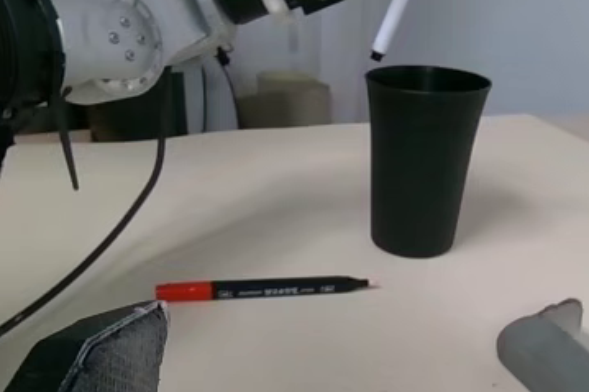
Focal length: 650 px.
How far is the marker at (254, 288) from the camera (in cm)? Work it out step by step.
Actual span ~ 12.8 cm
Edges: (156, 293), (369, 284)
Apparent span = sqrt((369 - 156)**2 + (293 - 284)**2) = 213 px
Depth = focal length * actual span / apparent span = 650 * 12.8 / 213 = 39.1 cm
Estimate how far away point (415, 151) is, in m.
0.40
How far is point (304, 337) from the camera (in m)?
0.36
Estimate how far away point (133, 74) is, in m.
0.34
